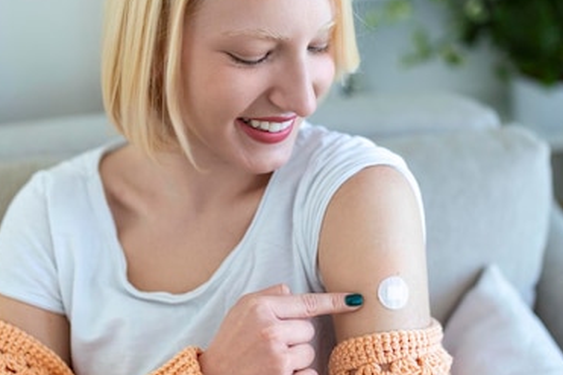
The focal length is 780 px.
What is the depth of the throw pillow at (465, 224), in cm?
128.0
